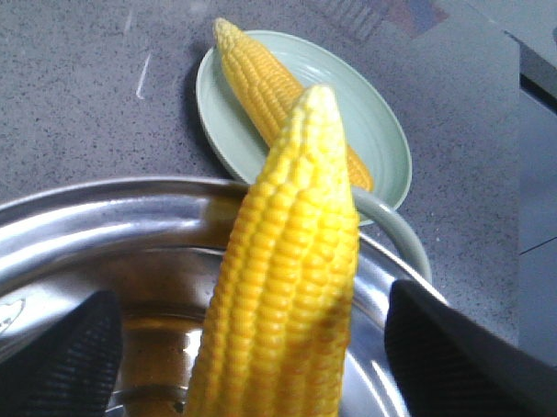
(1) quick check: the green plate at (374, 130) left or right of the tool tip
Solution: Right, I think.
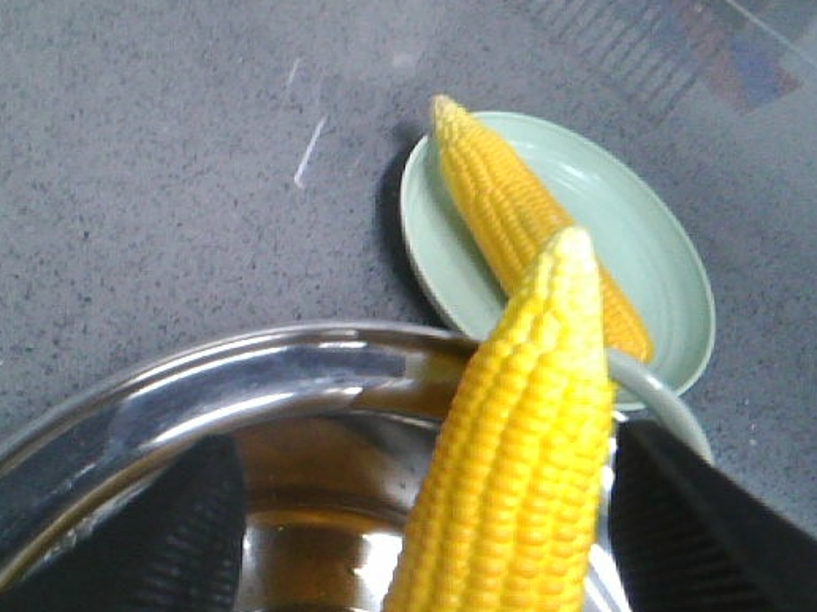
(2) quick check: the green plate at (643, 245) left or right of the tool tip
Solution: Right, I think.
